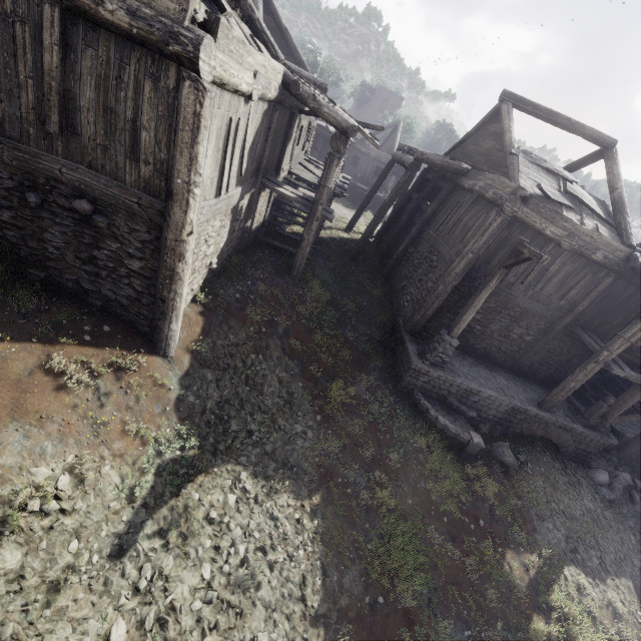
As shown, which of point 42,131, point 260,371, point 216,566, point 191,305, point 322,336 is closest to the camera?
point 42,131

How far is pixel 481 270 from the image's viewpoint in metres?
11.5

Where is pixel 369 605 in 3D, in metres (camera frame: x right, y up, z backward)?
(0.98, -5.74, -6.46)

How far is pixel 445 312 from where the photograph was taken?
487 inches

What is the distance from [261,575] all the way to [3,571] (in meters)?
3.82

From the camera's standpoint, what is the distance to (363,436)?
366 inches

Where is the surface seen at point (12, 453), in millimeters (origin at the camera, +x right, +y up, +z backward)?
(-4317, -1860, -4492)

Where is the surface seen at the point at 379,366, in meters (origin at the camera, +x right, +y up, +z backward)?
(2.14, -1.66, -11.70)

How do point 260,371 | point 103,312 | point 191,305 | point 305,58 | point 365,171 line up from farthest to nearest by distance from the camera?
point 305,58
point 365,171
point 260,371
point 191,305
point 103,312

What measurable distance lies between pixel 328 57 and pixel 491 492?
46352 mm

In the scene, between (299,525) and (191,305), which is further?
(191,305)

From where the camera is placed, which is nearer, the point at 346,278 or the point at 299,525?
the point at 299,525

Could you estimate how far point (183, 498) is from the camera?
6.34 m

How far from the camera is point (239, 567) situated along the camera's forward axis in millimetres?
6004

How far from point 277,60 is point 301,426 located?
31.4 ft

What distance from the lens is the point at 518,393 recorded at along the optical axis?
40.3ft

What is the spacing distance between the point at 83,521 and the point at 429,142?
223ft

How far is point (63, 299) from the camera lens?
6367 millimetres

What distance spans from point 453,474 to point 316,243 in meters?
11.2

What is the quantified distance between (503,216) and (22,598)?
1346 centimetres

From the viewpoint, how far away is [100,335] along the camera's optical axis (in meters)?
6.23

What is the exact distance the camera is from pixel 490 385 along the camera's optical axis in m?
11.9

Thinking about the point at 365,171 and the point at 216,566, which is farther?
the point at 365,171
